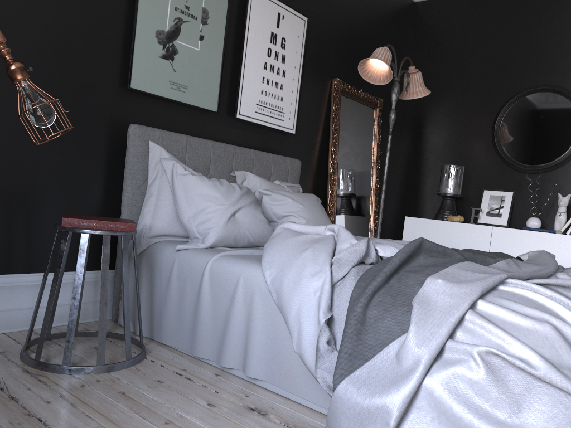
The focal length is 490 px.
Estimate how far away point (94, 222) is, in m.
2.558
